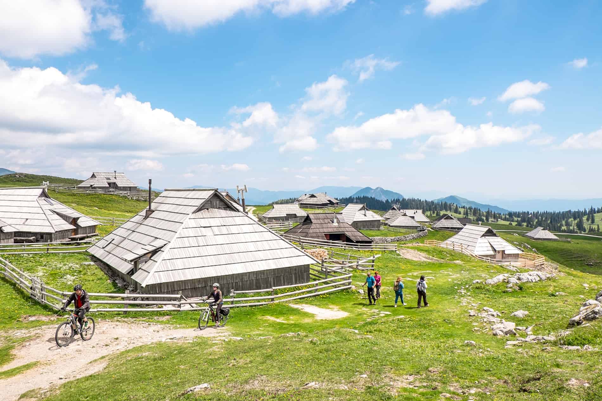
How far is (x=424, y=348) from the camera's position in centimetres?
1255

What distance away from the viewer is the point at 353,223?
7750 centimetres

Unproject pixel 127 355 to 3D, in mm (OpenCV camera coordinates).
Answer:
(-6850, 6118, 12836)

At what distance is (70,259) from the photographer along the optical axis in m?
30.3

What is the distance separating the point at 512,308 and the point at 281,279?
15.1 metres

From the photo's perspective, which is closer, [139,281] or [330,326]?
[330,326]

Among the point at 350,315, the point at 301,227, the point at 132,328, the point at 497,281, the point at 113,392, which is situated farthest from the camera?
the point at 301,227

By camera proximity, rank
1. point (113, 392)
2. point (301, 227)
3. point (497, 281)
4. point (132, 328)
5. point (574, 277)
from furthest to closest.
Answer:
1. point (301, 227)
2. point (574, 277)
3. point (497, 281)
4. point (132, 328)
5. point (113, 392)

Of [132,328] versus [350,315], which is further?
[350,315]

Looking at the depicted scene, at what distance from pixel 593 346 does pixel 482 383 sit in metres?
4.60

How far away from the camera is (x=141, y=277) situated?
21.2 metres

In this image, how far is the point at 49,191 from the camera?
235ft

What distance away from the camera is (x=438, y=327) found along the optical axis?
630 inches

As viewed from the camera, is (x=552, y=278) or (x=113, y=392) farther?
(x=552, y=278)

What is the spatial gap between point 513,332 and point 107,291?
24552mm

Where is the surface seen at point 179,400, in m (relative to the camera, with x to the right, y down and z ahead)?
(-3.36, 5.55, 9.01)

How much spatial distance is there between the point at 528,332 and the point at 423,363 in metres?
6.09

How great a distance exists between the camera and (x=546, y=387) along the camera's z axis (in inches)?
327

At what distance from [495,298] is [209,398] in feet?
64.6

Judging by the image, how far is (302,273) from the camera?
26.4 meters

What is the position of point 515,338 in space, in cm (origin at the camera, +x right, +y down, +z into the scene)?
(879, 563, 1329)

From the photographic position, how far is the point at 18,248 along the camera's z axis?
30.9 m

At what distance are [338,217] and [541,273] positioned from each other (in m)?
30.5
